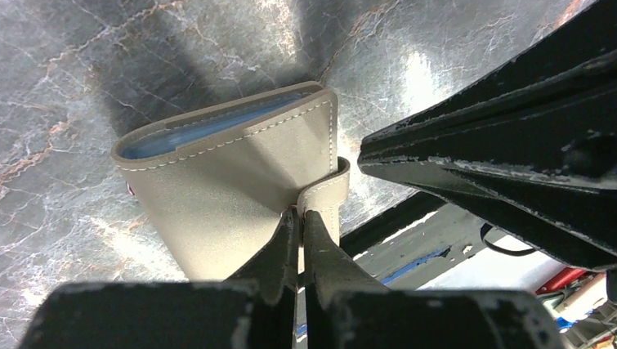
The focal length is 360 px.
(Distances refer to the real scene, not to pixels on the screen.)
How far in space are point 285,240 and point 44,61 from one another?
82mm

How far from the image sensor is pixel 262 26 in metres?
0.111

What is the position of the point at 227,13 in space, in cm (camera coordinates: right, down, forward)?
(-2.4, -4.8, 10.4)

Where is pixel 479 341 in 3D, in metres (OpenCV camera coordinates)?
(0.015, 0.014, 0.030)

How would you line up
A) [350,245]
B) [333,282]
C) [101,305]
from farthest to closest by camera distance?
[350,245] > [333,282] > [101,305]

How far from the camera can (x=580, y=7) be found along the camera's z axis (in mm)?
166

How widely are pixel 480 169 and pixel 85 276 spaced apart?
162mm

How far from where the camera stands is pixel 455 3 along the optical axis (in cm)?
13.5

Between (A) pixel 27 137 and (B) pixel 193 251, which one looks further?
(B) pixel 193 251

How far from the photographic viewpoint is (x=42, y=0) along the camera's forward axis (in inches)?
3.36

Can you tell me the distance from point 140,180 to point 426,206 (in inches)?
7.37

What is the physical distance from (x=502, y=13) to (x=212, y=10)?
0.120 m

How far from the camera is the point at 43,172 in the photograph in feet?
0.375

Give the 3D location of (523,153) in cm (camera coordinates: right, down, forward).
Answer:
(4.6, -0.5, 7.5)

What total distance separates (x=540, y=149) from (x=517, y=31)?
0.116m

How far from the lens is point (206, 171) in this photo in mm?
116

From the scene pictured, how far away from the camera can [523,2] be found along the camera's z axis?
0.149 meters

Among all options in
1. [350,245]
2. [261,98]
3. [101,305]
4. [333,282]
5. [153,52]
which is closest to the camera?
[101,305]

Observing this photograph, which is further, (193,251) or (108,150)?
(193,251)

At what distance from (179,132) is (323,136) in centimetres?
5.1

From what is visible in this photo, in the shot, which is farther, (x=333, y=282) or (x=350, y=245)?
(x=350, y=245)

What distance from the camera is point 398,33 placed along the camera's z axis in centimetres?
13.4

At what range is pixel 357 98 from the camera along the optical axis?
14.8cm
